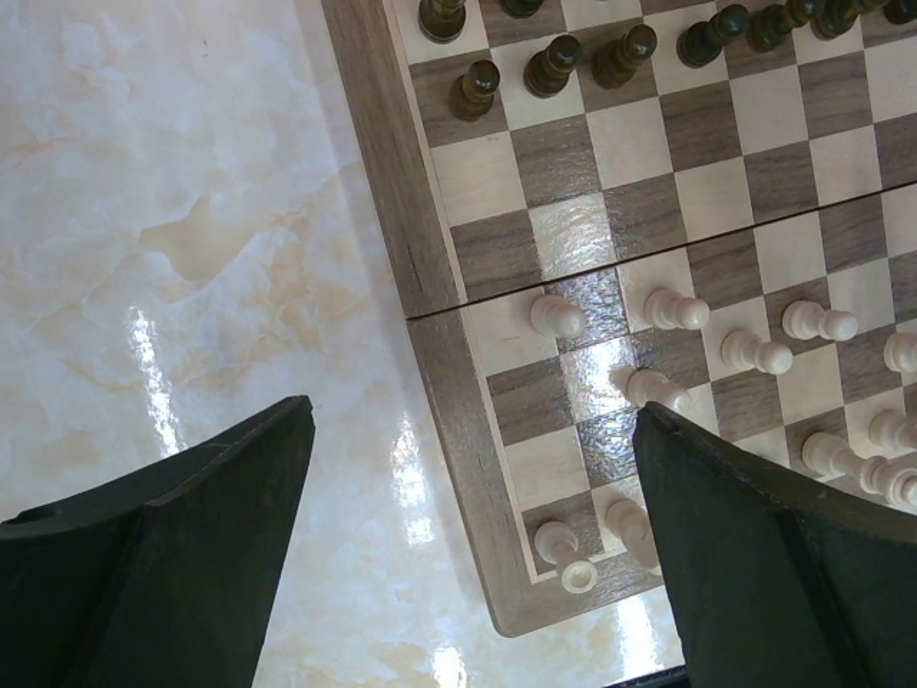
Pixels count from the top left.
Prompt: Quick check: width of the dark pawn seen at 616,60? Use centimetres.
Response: About 1.4 cm

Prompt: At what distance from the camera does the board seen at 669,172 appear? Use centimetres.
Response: About 22.0 cm

